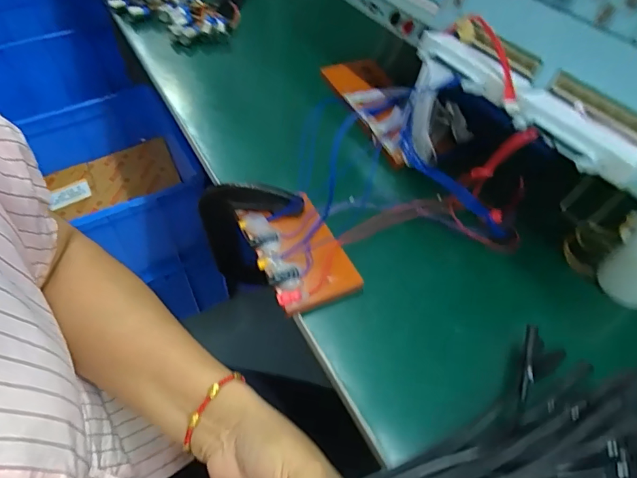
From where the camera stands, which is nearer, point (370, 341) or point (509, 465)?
point (509, 465)

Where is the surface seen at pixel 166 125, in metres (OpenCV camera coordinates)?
(-0.355, -0.263, 1.013)

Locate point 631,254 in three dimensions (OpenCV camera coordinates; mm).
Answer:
(240, 12, 352)

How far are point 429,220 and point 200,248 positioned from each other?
0.660 meters

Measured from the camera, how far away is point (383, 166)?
0.473m

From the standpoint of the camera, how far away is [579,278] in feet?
1.289

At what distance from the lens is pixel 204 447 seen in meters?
0.298

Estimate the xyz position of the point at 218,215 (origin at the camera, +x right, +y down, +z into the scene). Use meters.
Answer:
(-0.102, -0.023, 0.440)

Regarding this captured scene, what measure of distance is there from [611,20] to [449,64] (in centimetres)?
11.0

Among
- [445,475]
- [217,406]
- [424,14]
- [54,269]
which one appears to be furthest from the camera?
[424,14]

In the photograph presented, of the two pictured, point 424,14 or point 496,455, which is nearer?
point 496,455

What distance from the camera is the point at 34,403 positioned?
0.223 m

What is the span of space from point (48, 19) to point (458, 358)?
1605mm

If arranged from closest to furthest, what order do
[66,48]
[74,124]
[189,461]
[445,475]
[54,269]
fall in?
1. [445,475]
2. [54,269]
3. [189,461]
4. [74,124]
5. [66,48]

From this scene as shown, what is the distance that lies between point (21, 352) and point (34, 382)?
0.70 inches

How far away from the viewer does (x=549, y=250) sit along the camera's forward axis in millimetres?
411

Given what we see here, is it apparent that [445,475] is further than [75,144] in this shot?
No

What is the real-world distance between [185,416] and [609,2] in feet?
1.357

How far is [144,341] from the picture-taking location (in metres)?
0.334

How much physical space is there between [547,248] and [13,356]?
418 mm

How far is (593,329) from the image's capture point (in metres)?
0.393

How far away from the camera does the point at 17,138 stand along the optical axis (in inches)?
11.59

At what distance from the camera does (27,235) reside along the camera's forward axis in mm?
299
